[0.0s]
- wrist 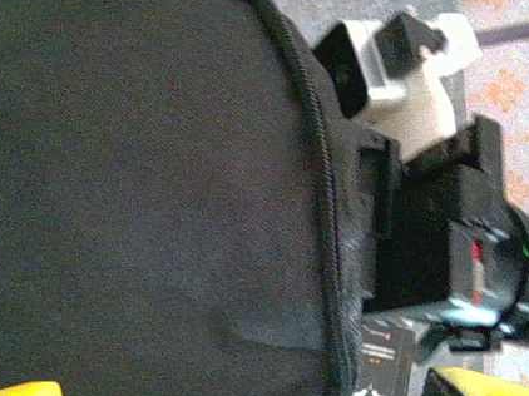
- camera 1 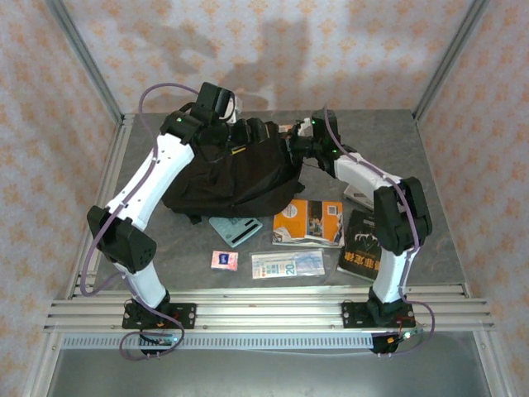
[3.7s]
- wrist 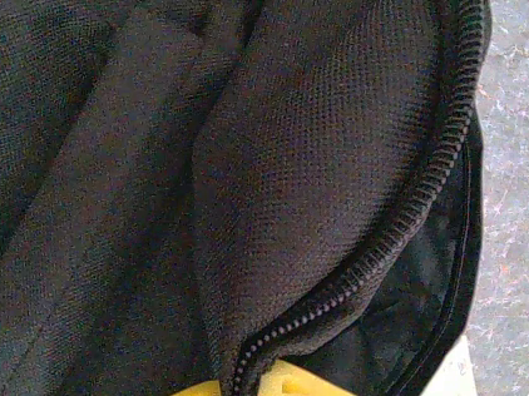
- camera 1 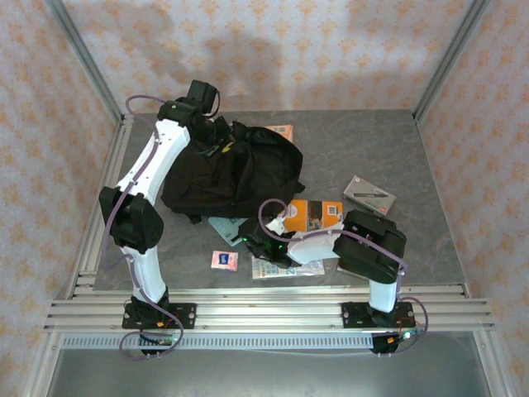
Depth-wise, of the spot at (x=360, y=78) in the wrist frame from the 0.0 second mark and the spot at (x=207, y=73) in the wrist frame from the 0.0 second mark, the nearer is the spot at (x=207, y=73) in the wrist frame from the 0.0 second mark.
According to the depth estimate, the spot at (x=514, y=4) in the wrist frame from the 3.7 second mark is 442 millimeters from the camera.
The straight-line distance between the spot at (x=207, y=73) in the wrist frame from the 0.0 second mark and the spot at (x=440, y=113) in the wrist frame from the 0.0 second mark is 103 millimeters.
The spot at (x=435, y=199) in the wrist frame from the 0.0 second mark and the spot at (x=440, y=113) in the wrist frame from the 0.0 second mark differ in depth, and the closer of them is the spot at (x=435, y=199) in the wrist frame from the 0.0 second mark.
